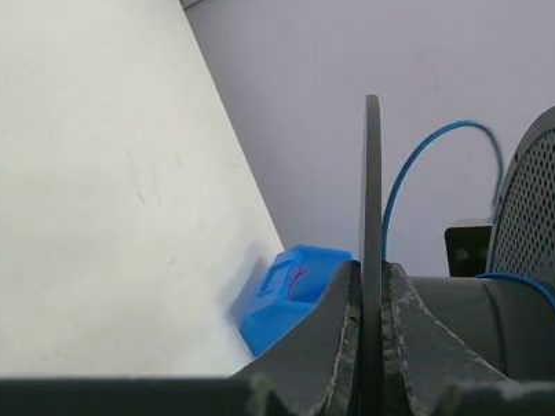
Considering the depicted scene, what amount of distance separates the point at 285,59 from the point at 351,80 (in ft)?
0.347

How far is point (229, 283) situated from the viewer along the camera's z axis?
0.692 meters

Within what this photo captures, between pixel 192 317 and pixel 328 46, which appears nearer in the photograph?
pixel 192 317

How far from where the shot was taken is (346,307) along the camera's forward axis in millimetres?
107

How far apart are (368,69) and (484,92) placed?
0.170 m

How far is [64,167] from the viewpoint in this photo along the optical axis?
524 millimetres

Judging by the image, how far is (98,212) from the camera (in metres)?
0.539

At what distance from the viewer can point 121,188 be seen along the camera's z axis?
0.583 metres

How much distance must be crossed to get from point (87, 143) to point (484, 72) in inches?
20.78

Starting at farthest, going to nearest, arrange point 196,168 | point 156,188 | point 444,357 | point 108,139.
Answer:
1. point 196,168
2. point 156,188
3. point 108,139
4. point 444,357

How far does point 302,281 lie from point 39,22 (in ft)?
1.276

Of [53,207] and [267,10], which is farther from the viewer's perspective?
[267,10]

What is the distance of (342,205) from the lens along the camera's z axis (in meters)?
0.889

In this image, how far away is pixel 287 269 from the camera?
708 millimetres

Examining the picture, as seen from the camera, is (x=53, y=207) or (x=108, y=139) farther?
(x=108, y=139)

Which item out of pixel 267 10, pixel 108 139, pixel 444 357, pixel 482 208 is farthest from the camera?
pixel 267 10

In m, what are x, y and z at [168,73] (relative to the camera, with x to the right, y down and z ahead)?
(-0.130, -0.165, 0.769)

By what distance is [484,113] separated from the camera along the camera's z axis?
2.644ft

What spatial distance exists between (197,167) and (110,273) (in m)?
0.243

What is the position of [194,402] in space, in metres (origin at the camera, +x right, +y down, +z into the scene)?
(-0.004, 0.011, 0.034)

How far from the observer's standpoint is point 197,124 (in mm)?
785

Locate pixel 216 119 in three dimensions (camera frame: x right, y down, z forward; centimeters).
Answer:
(-8.0, -12.2, 84.7)

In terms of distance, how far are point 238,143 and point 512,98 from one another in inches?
16.18
